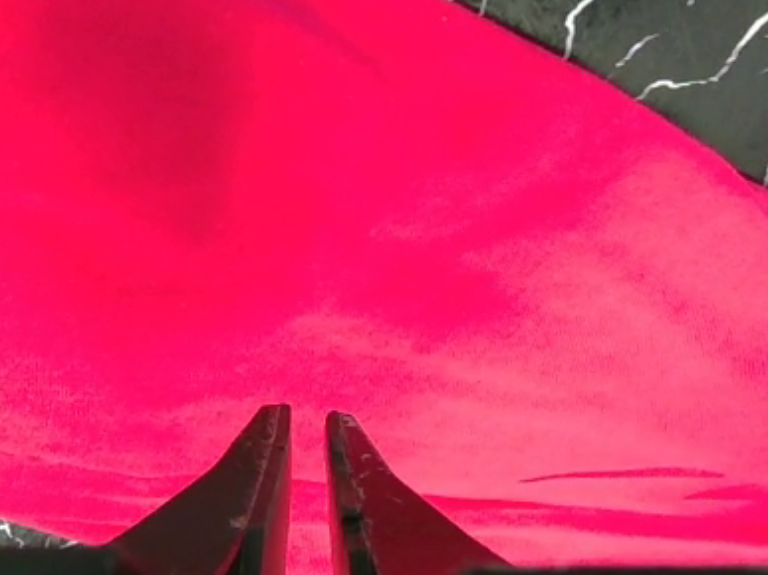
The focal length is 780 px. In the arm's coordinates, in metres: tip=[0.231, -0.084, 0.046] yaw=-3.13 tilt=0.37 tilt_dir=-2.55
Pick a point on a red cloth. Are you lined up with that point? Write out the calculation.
Red cloth: at (92, 165)
Going straight down, the gripper lands at: (263, 323)
Error right in the picture ≈ -0.030 m
Error up in the picture ≈ 0.043 m
Picture right, in the arm's axes = (cos(yaw), sin(yaw)) = (cos(-3.13), sin(-3.13)) = (-1.000, -0.012)
Picture up, in the arm's axes = (-sin(yaw), cos(yaw)) = (0.012, -1.000)
Move = error right * picture right + error up * picture up = -0.030 * (-1.000, -0.012) + 0.043 * (0.012, -1.000) = (0.031, -0.043) m
Target = tip + move = (0.231, -0.084) + (0.031, -0.043) = (0.262, -0.127) m
Length of the move = sqrt(0.031^2 + (-0.043)^2) = 0.053 m
Lined up (within 0.02 m)? 0.053 >= 0.02, so no
